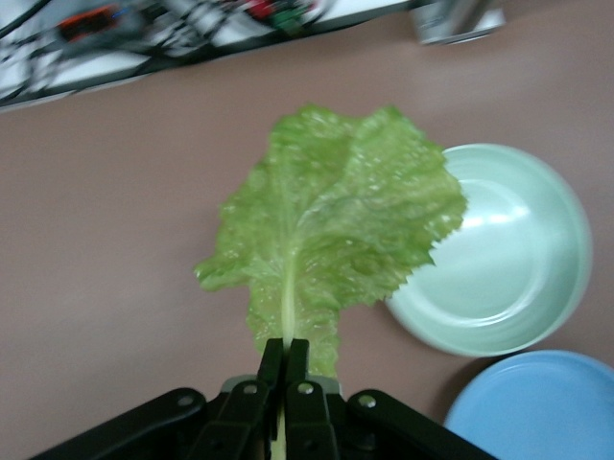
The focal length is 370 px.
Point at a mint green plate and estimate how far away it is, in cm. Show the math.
Position in the image: (506, 280)
Opposite edges: (462, 353), (539, 160)
Span in pixels = sqrt((539 - 462)^2 + (353 - 160)^2) = 208 px
True span: about 19.7 cm
Distance = focal length * true span / span in pixels = 370 * 19.7 / 208 = 35.0 cm
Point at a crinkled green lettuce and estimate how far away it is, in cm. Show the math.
Position in the image: (346, 205)
Opposite edges: (247, 316), (413, 124)
Span in pixels = sqrt((413 - 247)^2 + (316 - 124)^2) = 254 px
True span: about 12.3 cm
Distance = focal length * true span / span in pixels = 370 * 12.3 / 254 = 17.9 cm
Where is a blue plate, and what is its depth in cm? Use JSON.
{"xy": [540, 404], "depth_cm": 34.9}
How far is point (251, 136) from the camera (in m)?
0.383
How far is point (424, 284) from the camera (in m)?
0.356
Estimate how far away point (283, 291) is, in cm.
15.8
